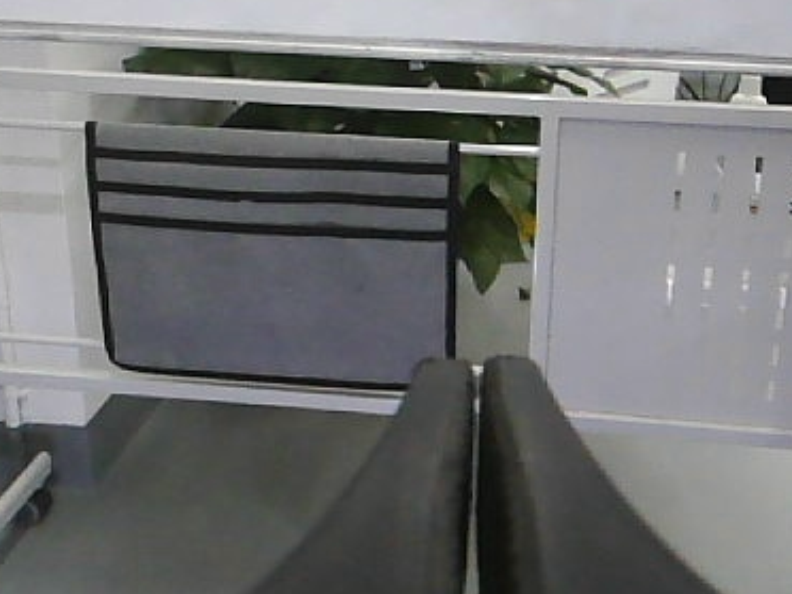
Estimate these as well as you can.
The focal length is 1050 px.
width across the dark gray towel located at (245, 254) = 39.2 cm.
